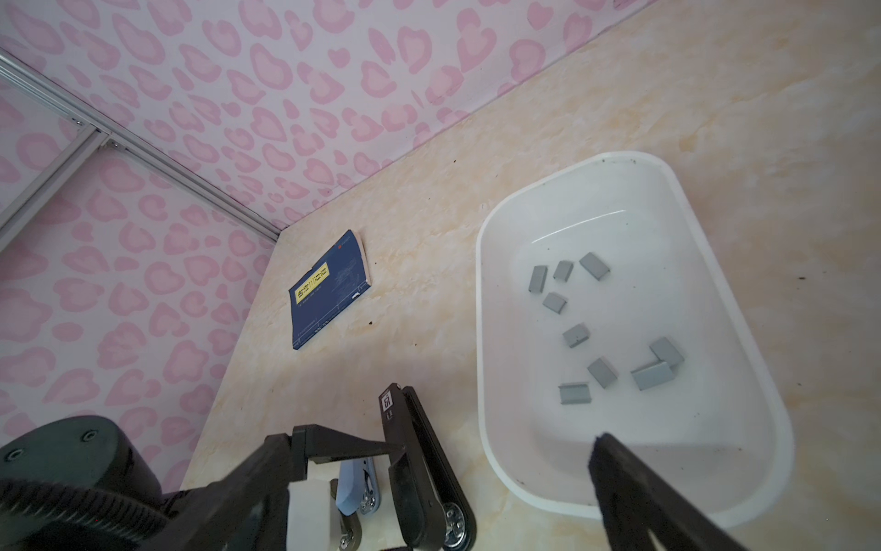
Question: For alignment with the white tray at x=708, y=427, would you move the gripper left or right? Tell me briefly.
Answer: To grasp the white tray at x=708, y=427, the jaws have to slide right.

Question: From where this photo was taken, how far away is the white tray at x=708, y=427? Tell me briefly.
Answer: The distance from the camera to the white tray at x=708, y=427 is 20.0 centimetres.

